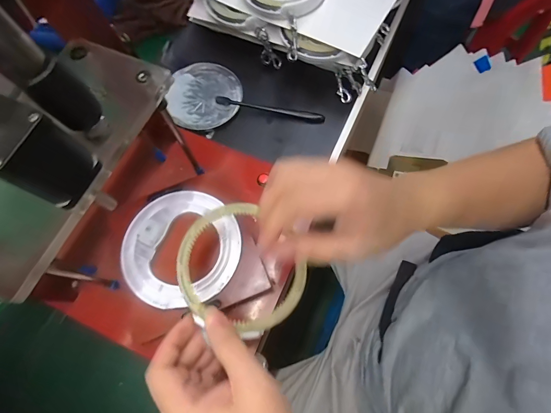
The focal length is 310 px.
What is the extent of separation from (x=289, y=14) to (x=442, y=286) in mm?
423

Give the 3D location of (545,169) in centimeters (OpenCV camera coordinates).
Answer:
(26.1, -3.6, 30.0)

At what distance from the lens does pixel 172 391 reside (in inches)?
9.05

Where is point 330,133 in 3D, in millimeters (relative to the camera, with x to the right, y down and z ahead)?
(88, -117, 502)

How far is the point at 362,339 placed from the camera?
1.796 feet

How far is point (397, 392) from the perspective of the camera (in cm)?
37.9

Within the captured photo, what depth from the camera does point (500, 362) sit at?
0.261 m

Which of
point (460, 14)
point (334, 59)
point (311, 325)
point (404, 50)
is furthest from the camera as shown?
point (404, 50)

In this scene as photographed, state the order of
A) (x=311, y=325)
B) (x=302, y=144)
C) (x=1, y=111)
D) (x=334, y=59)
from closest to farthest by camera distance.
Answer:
(x=1, y=111), (x=334, y=59), (x=302, y=144), (x=311, y=325)

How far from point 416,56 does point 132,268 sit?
3.757ft

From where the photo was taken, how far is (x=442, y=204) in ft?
0.964

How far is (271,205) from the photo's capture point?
0.235 m

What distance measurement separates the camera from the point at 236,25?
493mm

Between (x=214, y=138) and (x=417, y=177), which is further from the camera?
(x=214, y=138)

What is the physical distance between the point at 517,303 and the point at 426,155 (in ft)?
2.567

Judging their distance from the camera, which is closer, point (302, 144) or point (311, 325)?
point (302, 144)

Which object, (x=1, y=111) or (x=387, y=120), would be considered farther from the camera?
(x=387, y=120)

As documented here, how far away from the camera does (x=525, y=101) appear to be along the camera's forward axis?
0.798 meters

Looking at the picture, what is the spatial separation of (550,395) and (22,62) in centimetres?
38.0

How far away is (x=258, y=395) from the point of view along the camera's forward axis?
230mm

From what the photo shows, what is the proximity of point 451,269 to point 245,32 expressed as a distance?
1.515 ft

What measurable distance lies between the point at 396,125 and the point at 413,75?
0.151m

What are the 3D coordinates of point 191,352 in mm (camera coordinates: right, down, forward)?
(-74, 129, 275)
